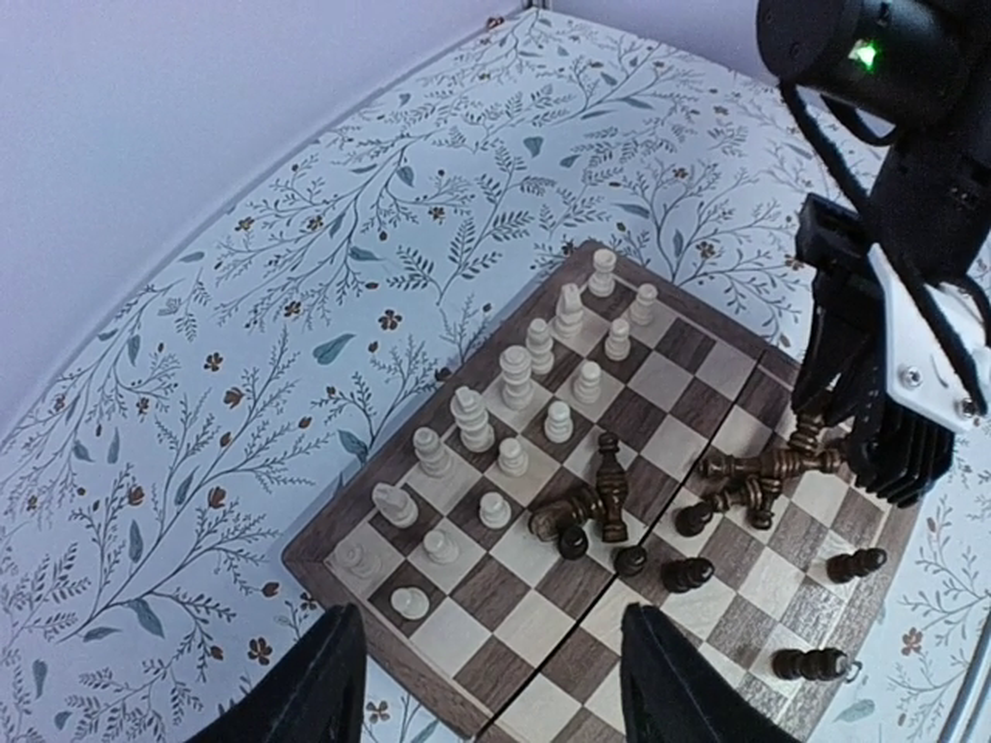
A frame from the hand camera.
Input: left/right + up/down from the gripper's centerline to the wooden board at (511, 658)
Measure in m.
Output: It needs 0.009 meters to the right and 0.142 meters down.
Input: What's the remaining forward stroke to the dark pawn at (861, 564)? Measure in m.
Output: 0.081 meters forward.
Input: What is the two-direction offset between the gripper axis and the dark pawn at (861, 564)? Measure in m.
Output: In gripper coordinates, pointing the fingers straight at the dark pawn at (861, 564) calls for a shift of 0.183 meters to the right and 0.091 meters down.
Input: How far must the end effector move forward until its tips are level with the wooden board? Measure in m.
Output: 0.084 meters forward.
